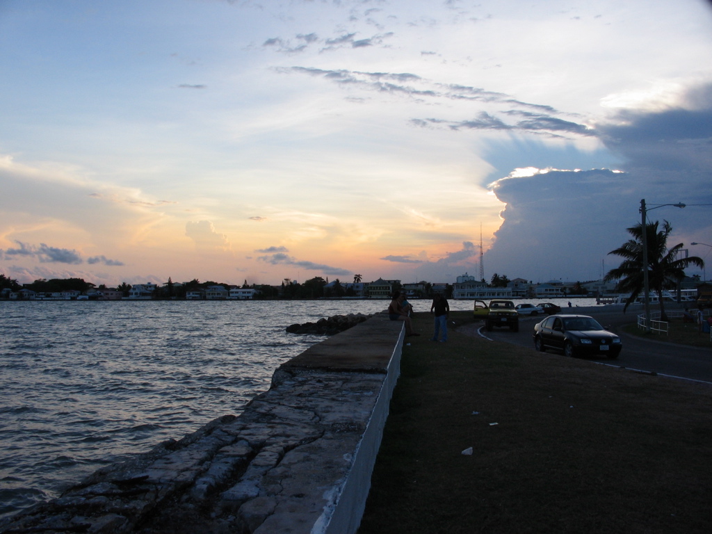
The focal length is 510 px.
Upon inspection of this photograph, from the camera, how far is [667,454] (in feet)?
18.9

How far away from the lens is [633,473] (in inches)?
204

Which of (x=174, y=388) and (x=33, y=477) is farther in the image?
(x=174, y=388)

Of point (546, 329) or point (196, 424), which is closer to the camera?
point (196, 424)

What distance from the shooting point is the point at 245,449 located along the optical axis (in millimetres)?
4250

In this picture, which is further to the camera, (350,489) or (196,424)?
(196,424)

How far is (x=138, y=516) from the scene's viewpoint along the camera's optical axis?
302cm

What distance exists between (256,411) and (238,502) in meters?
2.28

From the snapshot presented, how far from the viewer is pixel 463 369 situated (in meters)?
11.7

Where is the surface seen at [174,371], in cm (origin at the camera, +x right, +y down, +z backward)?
(-744, 428, -2095)

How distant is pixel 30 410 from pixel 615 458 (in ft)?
47.5

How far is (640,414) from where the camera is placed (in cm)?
758

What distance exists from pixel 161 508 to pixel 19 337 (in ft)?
143

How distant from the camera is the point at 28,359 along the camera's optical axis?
83.6ft

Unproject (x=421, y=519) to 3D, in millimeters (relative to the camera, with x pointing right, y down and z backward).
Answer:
(554, 2133, -4320)

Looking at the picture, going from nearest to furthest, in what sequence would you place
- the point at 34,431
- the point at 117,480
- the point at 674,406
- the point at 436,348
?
the point at 117,480 < the point at 674,406 < the point at 34,431 < the point at 436,348

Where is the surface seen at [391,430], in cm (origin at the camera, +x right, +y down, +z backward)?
(49, 226, -707)

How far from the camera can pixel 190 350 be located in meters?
29.0

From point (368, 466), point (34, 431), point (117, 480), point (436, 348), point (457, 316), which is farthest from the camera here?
point (457, 316)

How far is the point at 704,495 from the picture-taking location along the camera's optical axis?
15.3 ft

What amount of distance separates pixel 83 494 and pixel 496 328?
3267 cm

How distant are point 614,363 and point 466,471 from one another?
1221 centimetres

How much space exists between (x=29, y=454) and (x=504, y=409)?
912cm
